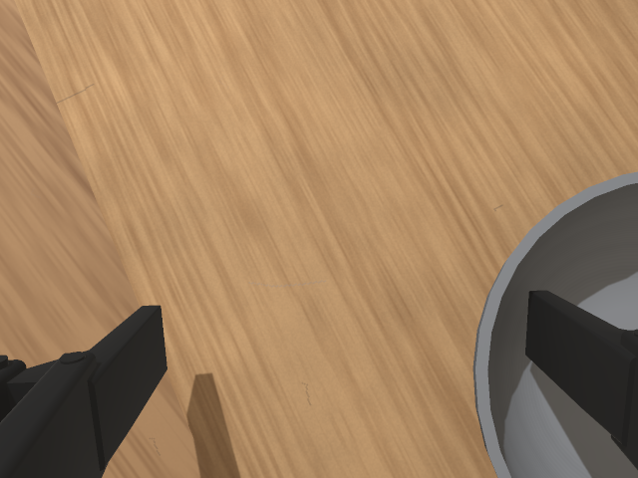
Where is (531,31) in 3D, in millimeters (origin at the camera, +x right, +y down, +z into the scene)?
(77, -75, 170)

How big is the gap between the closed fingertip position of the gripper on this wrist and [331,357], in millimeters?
21

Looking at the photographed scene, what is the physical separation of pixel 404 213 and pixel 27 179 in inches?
5.34

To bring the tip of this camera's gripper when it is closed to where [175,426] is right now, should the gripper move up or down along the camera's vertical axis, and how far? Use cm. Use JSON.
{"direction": "down", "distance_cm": 3.4}

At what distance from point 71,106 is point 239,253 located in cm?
8.5

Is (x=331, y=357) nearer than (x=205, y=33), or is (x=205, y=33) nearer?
(x=331, y=357)

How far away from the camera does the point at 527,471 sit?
0.419 ft

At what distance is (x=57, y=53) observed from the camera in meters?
0.178

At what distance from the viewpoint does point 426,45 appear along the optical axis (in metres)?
0.171

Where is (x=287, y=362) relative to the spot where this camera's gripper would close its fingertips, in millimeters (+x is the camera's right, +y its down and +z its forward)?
(-18, 14, 17)

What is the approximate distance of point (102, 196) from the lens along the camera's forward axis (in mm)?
166

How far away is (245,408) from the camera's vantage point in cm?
14.9

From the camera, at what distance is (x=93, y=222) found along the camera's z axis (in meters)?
0.166

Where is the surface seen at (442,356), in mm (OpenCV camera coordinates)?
(39, 37, 149)

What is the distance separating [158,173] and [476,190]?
0.111 metres

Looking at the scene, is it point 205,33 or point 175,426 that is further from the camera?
point 205,33

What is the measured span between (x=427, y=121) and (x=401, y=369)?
0.279 ft

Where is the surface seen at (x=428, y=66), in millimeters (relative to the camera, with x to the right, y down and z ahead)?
(39, -62, 170)

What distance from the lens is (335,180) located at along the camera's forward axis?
0.534 feet

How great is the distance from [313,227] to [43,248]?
0.312ft

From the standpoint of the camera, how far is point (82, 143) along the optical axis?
0.558 ft

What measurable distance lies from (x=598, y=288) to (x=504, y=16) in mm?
102

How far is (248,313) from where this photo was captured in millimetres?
155
